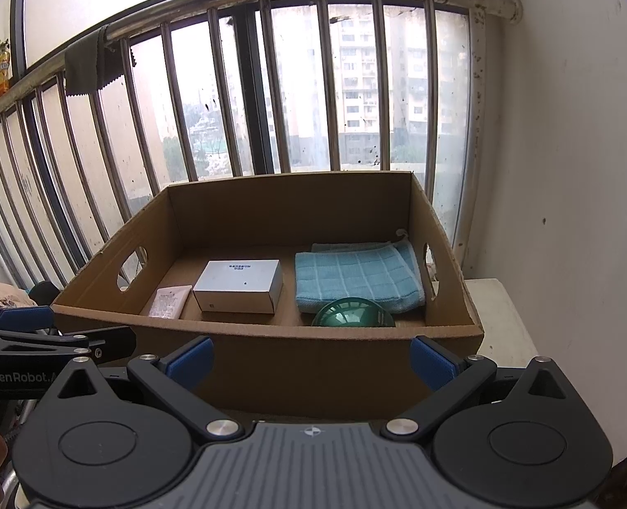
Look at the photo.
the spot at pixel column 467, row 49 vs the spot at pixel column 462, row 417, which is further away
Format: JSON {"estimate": "spot at pixel column 467, row 49"}
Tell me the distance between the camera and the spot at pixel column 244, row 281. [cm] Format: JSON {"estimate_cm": 37.4}
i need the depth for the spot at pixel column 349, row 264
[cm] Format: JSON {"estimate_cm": 42.0}
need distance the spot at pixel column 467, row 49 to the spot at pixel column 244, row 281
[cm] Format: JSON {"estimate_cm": 79.9}
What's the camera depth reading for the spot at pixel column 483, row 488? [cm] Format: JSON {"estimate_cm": 3.5}
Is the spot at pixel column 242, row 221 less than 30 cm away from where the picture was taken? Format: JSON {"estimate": false}
